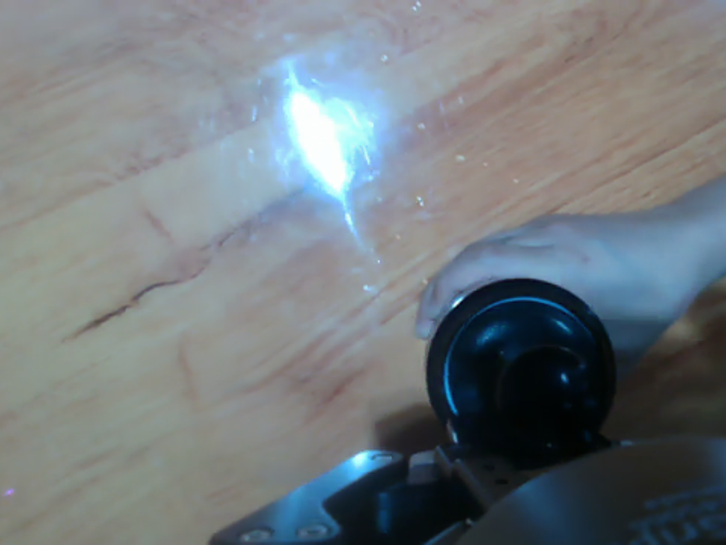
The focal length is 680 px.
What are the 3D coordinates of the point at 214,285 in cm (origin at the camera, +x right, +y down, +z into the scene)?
(-7.4, 0.6, 34.3)

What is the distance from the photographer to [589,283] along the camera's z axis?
26.5 centimetres

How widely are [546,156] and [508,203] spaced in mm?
30

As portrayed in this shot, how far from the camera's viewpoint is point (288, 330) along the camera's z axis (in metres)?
0.344

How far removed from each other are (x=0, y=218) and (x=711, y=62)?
356 millimetres

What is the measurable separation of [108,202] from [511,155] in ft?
0.653

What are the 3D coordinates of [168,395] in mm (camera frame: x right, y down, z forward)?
(-97, 61, 347)

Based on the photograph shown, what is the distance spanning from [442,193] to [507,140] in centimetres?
4.1

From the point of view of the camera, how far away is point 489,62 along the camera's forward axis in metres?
0.332

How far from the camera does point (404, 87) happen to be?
33.5cm

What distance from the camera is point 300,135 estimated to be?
338 mm

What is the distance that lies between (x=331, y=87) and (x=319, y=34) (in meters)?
0.026

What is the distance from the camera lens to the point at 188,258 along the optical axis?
343 millimetres

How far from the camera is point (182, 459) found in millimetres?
349

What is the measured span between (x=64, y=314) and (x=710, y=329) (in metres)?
0.322

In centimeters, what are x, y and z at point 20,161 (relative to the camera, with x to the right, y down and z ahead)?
(-16.5, -5.4, 34.2)

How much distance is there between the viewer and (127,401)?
34.8 centimetres

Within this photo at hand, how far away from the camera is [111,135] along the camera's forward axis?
0.340m
